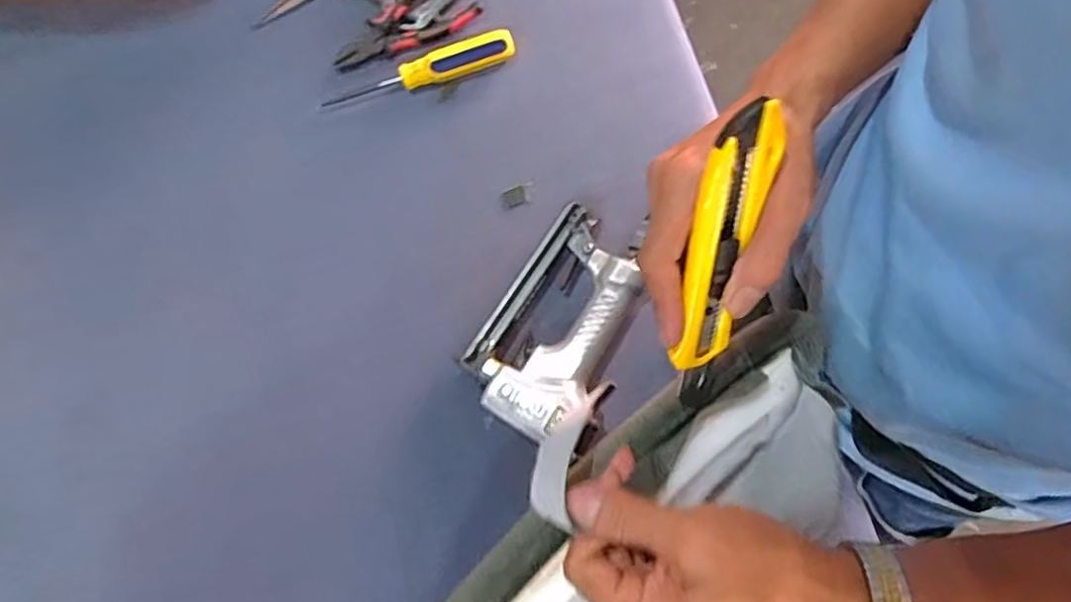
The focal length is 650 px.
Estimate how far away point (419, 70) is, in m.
0.63
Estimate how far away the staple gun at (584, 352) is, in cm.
55.5
